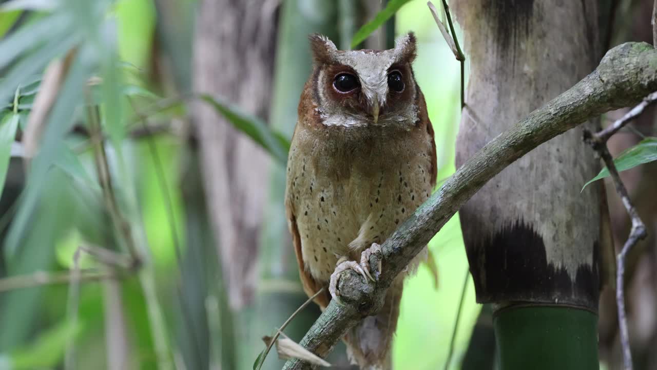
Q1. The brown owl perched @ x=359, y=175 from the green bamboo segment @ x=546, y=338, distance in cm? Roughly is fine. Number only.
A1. 20

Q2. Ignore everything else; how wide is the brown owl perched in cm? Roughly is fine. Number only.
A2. 12

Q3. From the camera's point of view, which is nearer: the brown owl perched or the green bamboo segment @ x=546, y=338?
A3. green bamboo segment

